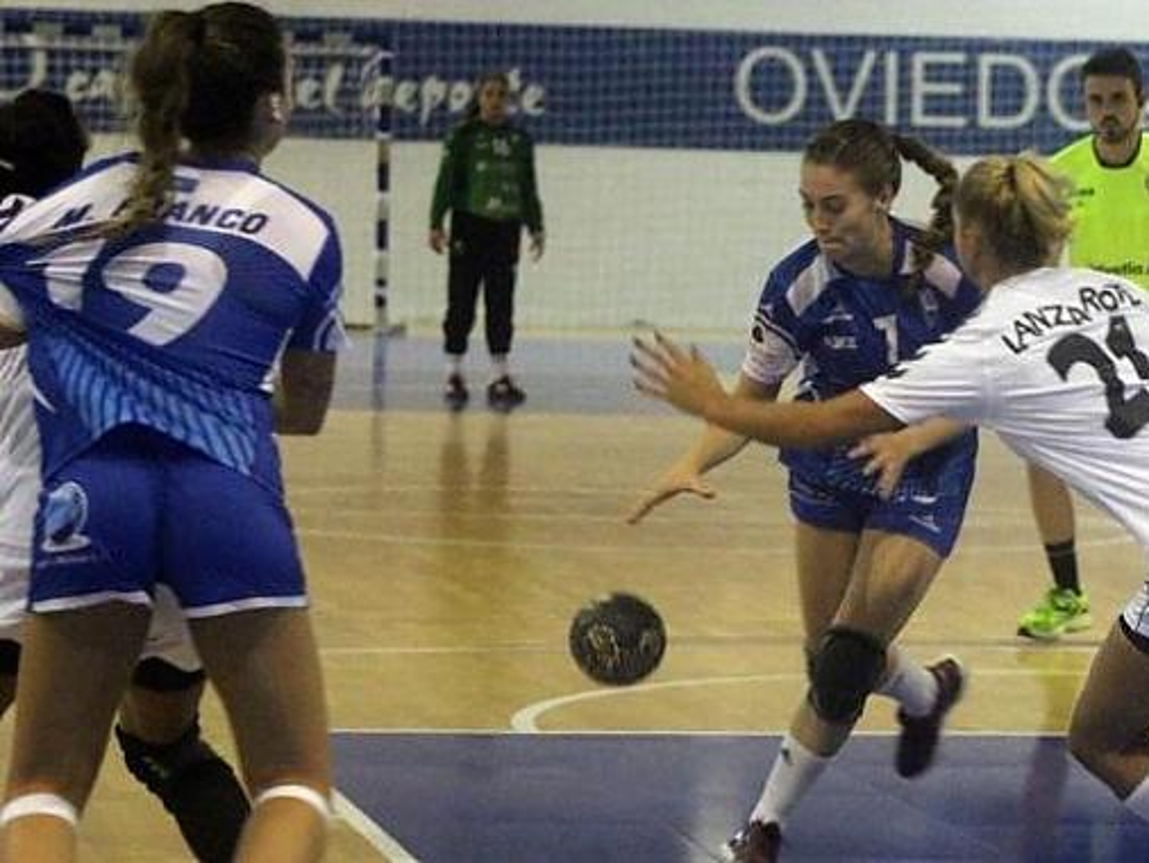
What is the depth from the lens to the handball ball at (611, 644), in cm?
1300.1
